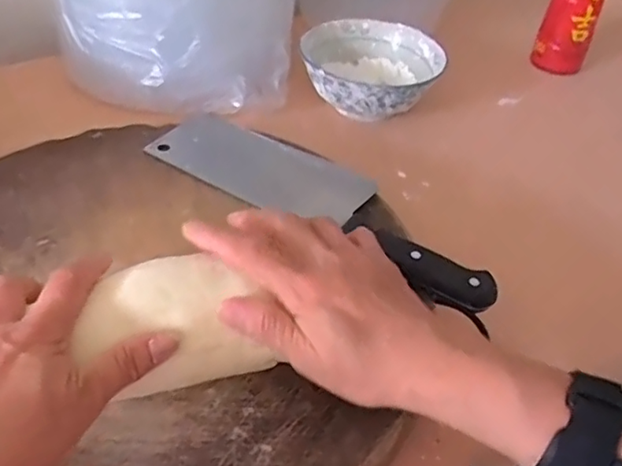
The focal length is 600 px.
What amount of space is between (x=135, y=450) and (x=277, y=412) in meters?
0.075

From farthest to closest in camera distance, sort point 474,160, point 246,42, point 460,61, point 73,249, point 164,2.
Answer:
1. point 474,160
2. point 460,61
3. point 246,42
4. point 164,2
5. point 73,249

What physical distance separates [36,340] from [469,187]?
0.752 metres

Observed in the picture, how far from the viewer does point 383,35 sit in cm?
66.0

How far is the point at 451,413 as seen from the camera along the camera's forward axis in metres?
0.294

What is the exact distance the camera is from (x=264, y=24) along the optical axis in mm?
602

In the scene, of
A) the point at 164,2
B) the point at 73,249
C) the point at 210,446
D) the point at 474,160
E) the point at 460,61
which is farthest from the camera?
the point at 474,160

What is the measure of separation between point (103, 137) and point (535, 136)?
60.0 centimetres

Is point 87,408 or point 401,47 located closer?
point 87,408

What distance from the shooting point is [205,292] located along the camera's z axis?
31.1 centimetres

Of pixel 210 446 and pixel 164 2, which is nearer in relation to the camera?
pixel 210 446

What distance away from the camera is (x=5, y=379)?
24.4 centimetres

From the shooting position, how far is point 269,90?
2.005ft

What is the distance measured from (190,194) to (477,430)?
262 millimetres

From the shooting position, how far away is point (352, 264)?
1.091 ft

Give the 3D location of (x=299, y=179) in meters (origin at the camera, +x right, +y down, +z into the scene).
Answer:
(-0.009, -0.041, 0.459)

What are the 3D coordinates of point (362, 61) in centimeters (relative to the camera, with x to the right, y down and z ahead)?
(5.8, -19.1, 66.7)

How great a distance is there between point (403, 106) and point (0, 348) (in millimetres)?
440

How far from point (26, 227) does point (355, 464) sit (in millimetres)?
266

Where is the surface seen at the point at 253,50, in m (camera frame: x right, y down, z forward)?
(-0.057, -0.183, 0.601)

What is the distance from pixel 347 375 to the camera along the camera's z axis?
29.9cm

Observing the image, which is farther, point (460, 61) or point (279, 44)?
point (460, 61)

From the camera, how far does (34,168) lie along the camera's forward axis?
453 mm
